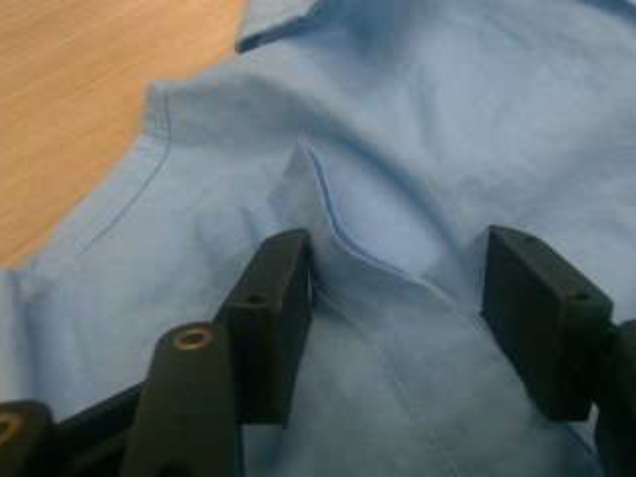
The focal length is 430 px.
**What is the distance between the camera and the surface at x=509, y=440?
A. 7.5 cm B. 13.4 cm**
A

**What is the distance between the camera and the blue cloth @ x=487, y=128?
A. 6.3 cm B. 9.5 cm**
B

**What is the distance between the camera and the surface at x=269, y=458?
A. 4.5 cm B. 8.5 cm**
B

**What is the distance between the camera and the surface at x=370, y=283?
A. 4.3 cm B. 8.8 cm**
B

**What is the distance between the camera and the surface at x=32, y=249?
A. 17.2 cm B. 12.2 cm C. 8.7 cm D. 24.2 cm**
B

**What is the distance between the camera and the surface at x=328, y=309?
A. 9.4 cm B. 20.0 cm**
A

